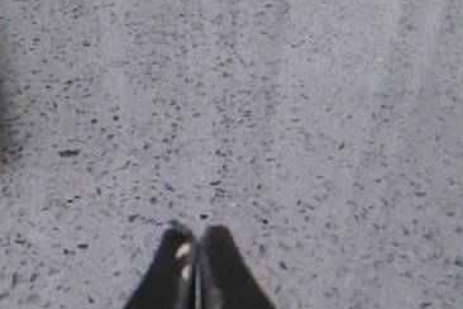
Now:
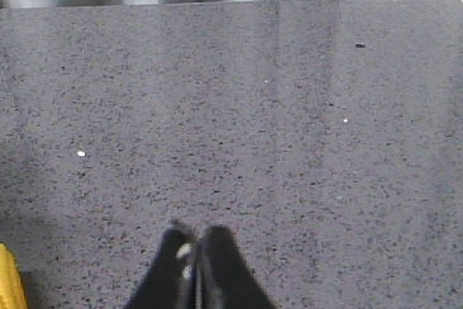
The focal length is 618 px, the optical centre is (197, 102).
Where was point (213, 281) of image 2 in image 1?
on the gripper
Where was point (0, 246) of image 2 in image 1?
out of view
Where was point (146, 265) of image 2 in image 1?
out of view
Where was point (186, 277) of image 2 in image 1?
on the gripper
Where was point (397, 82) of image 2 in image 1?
out of view
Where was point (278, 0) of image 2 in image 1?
out of view
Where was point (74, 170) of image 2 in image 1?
out of view
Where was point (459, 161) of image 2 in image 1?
out of view
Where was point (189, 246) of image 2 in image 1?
on the gripper
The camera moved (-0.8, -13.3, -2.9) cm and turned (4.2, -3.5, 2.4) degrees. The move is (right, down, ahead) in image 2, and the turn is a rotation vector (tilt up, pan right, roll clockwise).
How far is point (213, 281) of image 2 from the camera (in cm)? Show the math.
Match in image 1: it moves with the camera, so can't triangulate
Depth ≈ 9.0 cm
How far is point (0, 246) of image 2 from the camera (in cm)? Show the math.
Match in image 1: out of view, so can't triangulate
Depth ≈ 31.6 cm
